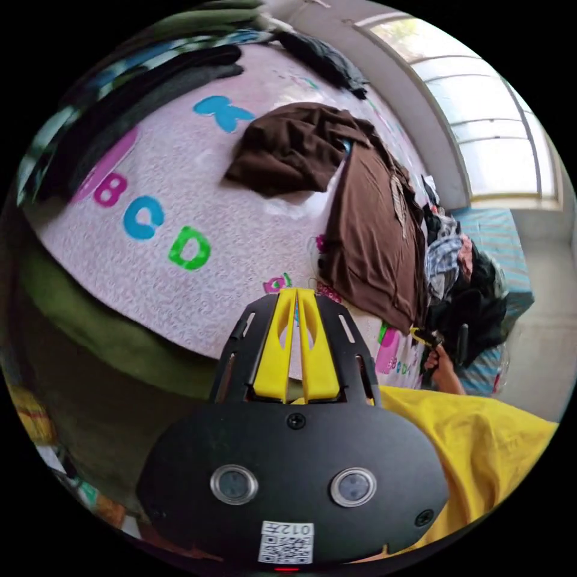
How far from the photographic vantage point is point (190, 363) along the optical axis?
0.541ft

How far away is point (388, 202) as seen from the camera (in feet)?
1.392

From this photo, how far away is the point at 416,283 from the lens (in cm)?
57.2

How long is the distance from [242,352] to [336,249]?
0.791ft

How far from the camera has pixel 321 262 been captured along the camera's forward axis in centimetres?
27.1

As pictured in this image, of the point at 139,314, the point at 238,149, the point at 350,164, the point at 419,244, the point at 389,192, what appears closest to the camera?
the point at 139,314

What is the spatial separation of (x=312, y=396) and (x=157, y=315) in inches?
6.49

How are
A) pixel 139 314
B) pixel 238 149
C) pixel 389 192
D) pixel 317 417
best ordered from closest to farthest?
pixel 317 417, pixel 139 314, pixel 238 149, pixel 389 192

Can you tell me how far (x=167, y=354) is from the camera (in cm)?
15.0

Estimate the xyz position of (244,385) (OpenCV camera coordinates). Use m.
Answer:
(-0.019, 0.038, 0.062)

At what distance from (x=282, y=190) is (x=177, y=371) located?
274 mm

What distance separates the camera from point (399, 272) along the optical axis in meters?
0.460

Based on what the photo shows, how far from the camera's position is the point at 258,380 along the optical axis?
0.065m

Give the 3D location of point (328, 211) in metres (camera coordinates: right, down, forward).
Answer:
(0.068, -0.150, 0.280)

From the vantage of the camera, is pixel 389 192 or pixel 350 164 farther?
pixel 389 192

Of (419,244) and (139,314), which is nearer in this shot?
(139,314)

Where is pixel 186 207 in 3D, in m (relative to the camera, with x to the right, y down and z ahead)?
(-0.118, -0.097, 0.154)

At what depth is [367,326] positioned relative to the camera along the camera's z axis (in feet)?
1.109

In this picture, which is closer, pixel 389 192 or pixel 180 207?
pixel 180 207

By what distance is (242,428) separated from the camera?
4.4 centimetres

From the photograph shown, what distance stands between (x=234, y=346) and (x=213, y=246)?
136 mm

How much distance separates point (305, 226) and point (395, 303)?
1.159 feet

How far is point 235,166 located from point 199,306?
175 millimetres
